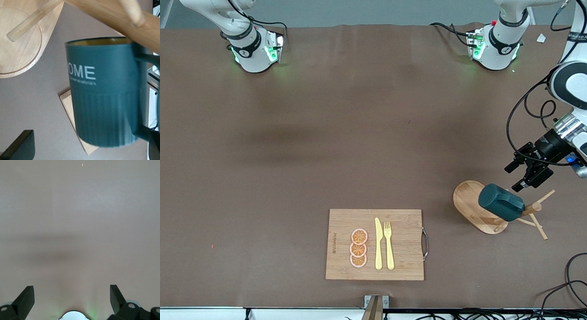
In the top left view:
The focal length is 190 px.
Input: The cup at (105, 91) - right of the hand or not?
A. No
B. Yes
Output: B. Yes
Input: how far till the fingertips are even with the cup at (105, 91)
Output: 5 mm
